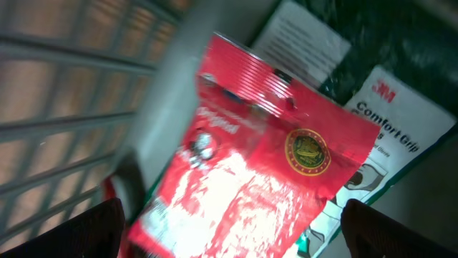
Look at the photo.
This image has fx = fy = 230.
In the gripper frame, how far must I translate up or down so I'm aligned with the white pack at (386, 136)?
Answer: 2 millimeters up
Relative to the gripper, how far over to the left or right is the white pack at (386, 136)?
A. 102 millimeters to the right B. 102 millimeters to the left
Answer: A
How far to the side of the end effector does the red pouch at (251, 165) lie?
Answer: 13 millimeters to the right
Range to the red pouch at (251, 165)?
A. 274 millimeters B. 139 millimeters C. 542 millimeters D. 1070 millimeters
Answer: B
